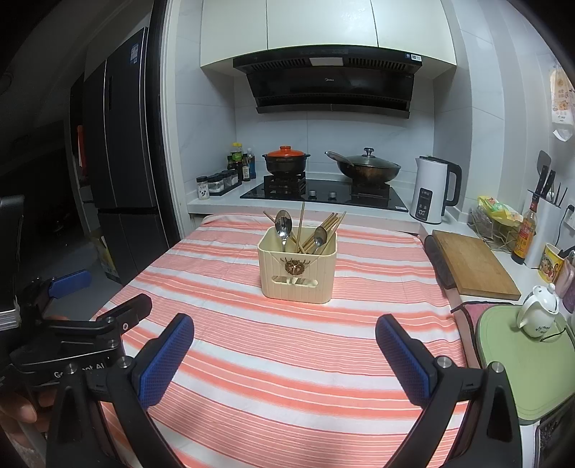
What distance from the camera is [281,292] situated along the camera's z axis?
18.93 inches

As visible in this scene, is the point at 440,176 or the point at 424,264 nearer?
the point at 424,264

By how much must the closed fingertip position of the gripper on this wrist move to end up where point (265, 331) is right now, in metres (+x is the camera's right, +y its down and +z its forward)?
(-0.036, 0.126, 0.283)

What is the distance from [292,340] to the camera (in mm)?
391

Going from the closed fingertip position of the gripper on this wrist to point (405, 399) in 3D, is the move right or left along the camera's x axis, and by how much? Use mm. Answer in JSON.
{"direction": "right", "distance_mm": 196}

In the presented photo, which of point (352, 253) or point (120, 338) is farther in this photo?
point (352, 253)

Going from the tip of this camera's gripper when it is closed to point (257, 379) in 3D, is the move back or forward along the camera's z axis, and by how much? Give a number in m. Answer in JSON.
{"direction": "forward", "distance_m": 0.189}

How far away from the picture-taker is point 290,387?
0.999 feet

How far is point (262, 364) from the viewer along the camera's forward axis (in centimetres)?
34.5

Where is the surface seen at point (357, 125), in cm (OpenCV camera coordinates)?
(44.0, -72.7, 110.7)

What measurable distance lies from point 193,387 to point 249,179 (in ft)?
4.115

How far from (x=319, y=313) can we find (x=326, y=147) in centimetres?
110.2

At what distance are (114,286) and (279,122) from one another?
2.052 metres

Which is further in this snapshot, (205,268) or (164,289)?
(205,268)

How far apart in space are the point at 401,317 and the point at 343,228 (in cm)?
44.0

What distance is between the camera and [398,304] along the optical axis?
44.3 centimetres

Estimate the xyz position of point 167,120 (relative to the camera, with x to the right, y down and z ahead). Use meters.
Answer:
(-0.505, -0.559, 0.743)

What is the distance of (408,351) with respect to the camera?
8.0 centimetres

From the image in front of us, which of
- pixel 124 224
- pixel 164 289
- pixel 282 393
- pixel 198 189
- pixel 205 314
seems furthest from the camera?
pixel 124 224

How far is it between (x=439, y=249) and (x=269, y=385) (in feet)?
1.857

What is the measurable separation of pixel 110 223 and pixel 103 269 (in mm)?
1141

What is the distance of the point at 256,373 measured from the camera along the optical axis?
1.077 feet

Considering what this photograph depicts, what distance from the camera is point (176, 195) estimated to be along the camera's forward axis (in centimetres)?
92.3

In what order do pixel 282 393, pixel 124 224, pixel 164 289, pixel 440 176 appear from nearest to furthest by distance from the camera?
pixel 282 393
pixel 164 289
pixel 440 176
pixel 124 224

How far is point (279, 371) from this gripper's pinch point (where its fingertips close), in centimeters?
26.4

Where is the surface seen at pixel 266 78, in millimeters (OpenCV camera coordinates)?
(-92, -922, 932)

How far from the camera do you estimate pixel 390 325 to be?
0.337 feet
